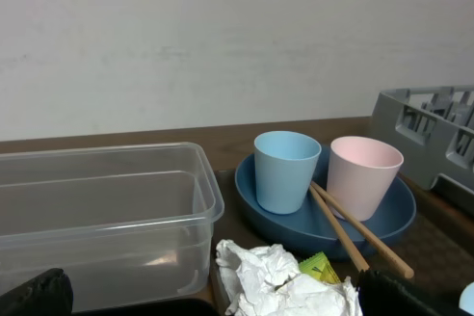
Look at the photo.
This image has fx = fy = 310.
Question: How much must you move, and which ways, to put your fingers on the white tissue?
Answer: right: 6.2 cm, down: 12.4 cm, forward: 9.4 cm

